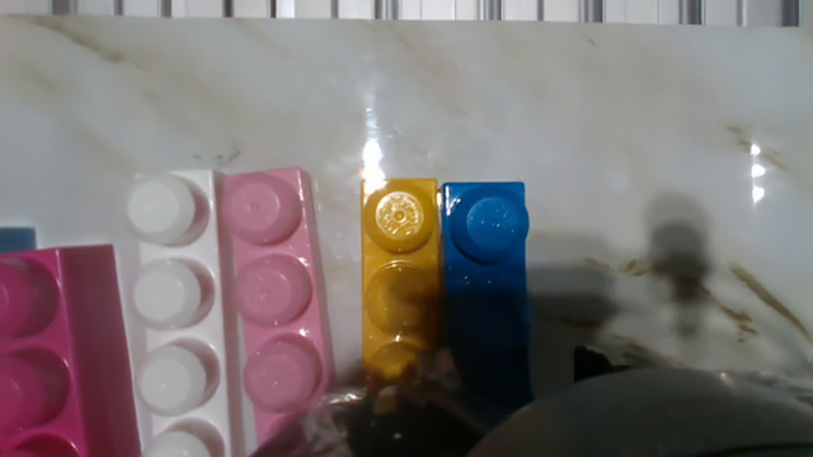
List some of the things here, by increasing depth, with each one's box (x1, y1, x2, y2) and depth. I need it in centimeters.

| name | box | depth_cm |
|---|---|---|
| blue toy brick | [442, 183, 532, 414] | 20.2 |
| magenta toy brick | [0, 245, 140, 457] | 20.5 |
| white toy brick | [126, 170, 246, 457] | 21.0 |
| magenta toy brick | [221, 169, 333, 442] | 21.1 |
| yellow toy brick | [362, 179, 441, 383] | 21.4 |
| blue toy brick | [0, 227, 36, 254] | 22.8 |

